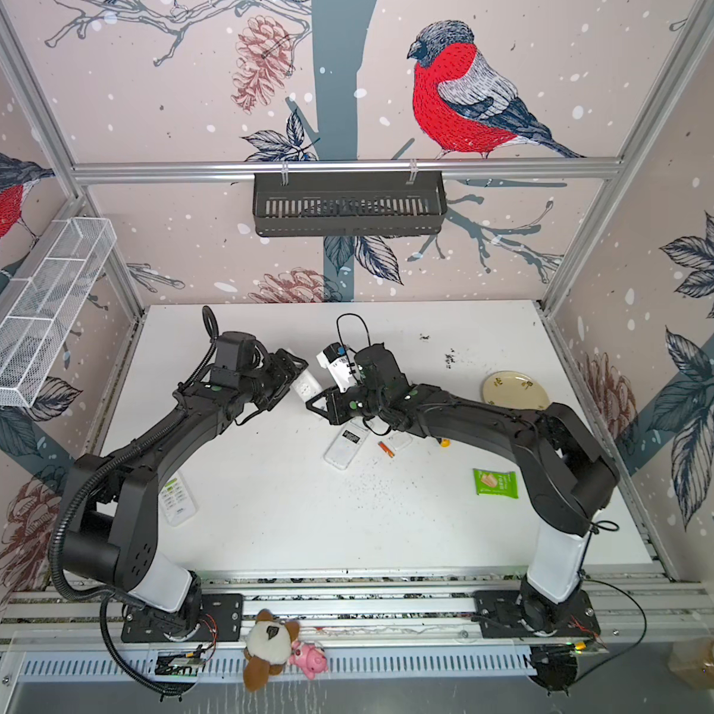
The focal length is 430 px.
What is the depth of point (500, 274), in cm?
119.1
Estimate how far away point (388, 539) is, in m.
0.835
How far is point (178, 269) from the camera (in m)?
1.170
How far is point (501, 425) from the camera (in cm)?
55.2
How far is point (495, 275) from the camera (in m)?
1.197
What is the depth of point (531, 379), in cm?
104.6
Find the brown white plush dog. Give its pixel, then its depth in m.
(269, 641), 0.693 m
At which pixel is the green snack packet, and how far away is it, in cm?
(500, 483), 88.4 cm
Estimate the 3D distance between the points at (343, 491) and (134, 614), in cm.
42.8
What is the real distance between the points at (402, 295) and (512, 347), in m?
0.326
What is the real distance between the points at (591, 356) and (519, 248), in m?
0.326
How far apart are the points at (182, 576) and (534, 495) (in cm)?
49.9
